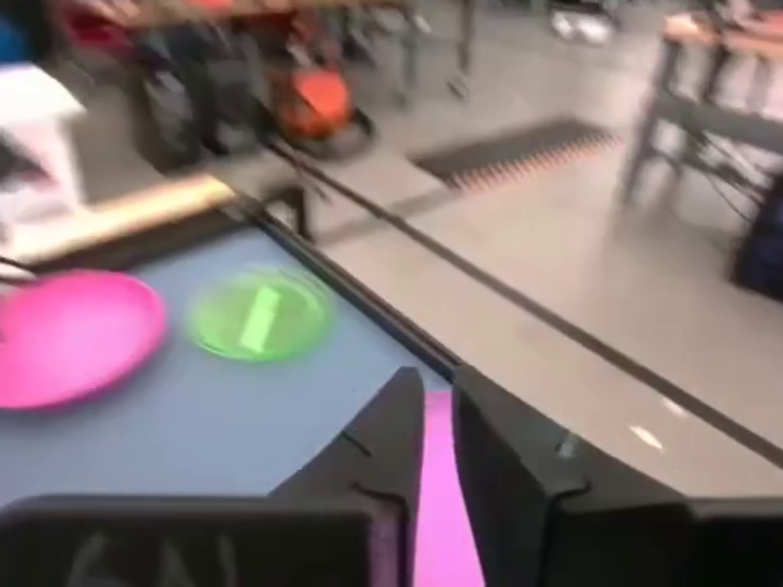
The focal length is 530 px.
| wrist-cam end effector alignment to the lilac plate located at 437,488 | Right 3.3 centimetres / down 23.3 centimetres |
| fingers to the lilac plate located at 437,488 forward along the gripper's pointing direction | 23.9 centimetres |
